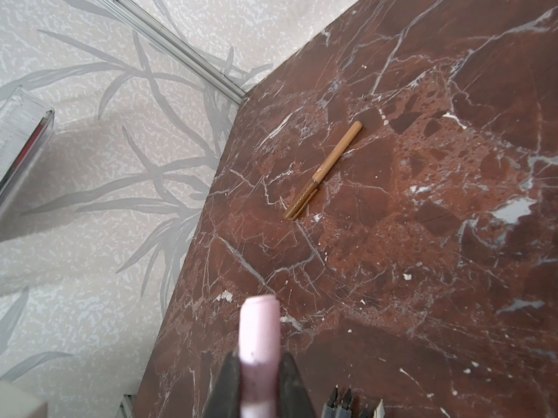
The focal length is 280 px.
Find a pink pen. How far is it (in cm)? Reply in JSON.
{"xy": [258, 337], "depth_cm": 8.1}
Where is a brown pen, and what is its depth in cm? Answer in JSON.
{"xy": [310, 190], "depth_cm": 34.4}
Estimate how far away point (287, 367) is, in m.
0.082
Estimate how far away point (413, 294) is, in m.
0.209
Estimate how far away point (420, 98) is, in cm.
27.6
